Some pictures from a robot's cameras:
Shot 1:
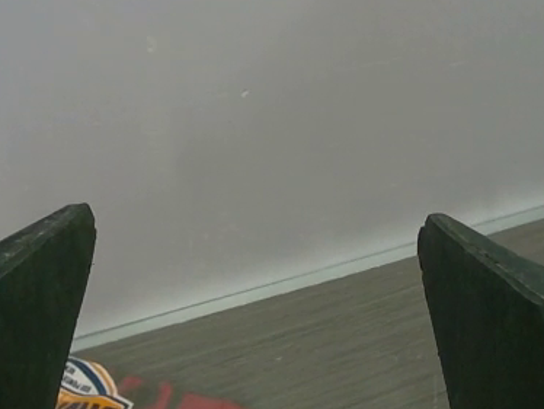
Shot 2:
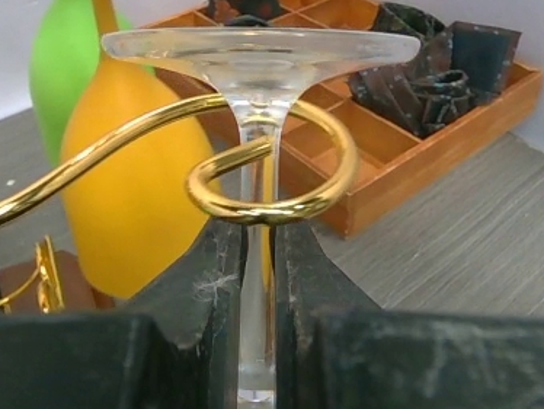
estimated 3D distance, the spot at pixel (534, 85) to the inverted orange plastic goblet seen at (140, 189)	44 centimeters.
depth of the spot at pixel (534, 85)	53 centimeters.
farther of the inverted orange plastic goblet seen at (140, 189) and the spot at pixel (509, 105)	The spot at pixel (509, 105).
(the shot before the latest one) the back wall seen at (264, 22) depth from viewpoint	43 centimeters.
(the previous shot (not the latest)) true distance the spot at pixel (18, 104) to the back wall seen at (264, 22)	19 centimeters.
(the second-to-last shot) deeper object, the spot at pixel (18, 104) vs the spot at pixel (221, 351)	The spot at pixel (221, 351).
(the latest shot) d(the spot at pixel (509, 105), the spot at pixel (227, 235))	47 centimeters.
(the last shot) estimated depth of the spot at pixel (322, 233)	45 centimeters.
